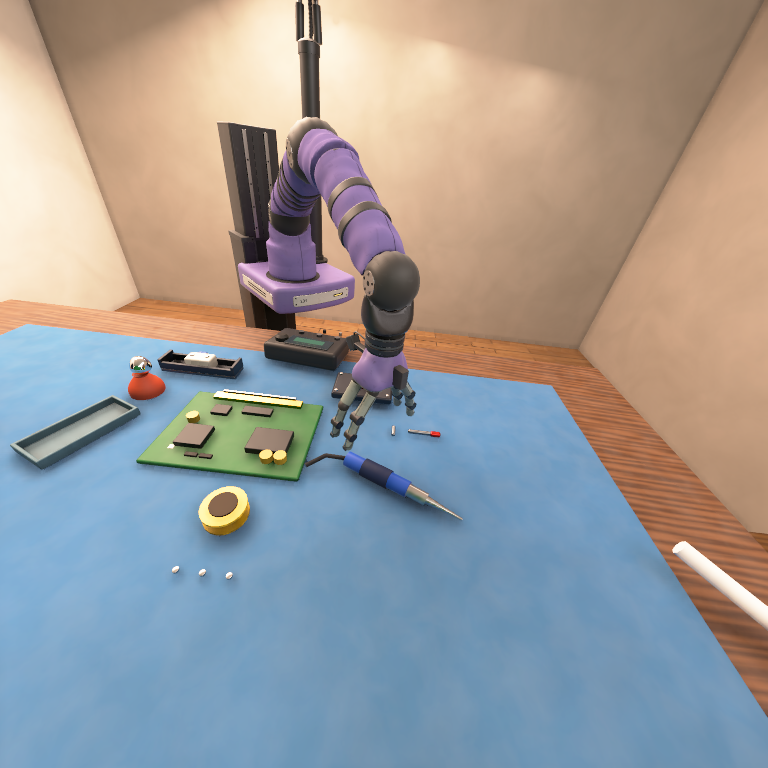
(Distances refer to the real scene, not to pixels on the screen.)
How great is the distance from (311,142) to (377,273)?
0.887ft

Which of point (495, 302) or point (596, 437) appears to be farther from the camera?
point (495, 302)

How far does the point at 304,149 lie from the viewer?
485 millimetres

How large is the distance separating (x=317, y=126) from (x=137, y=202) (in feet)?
8.886

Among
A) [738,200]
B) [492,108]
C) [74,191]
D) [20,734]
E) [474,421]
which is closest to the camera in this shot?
[20,734]

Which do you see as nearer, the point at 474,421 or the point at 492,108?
the point at 474,421

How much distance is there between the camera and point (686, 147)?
76.61 inches

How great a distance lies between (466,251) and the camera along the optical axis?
93.91 inches

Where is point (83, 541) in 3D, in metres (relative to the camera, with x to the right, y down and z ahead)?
(-0.413, 0.217, 0.423)

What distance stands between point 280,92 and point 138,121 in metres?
0.998

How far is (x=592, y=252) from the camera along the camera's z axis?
233.4 centimetres

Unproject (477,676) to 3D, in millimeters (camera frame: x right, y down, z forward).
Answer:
(106, 333, 350)

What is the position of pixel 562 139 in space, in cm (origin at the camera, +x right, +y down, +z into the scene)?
(113.9, -156.1, 196.5)

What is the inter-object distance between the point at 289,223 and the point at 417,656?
950 millimetres

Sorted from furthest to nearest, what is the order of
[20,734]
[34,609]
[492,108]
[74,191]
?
[74,191]
[492,108]
[34,609]
[20,734]

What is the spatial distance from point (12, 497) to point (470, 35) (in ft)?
8.827

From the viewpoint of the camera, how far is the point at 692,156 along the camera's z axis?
6.225 ft

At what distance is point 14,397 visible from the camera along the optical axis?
628 millimetres

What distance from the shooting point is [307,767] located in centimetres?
28.7

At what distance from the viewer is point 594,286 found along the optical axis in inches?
97.50

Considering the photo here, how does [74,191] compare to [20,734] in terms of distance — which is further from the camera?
[74,191]

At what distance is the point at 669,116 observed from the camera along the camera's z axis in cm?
187.2

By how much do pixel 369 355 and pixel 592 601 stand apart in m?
0.463
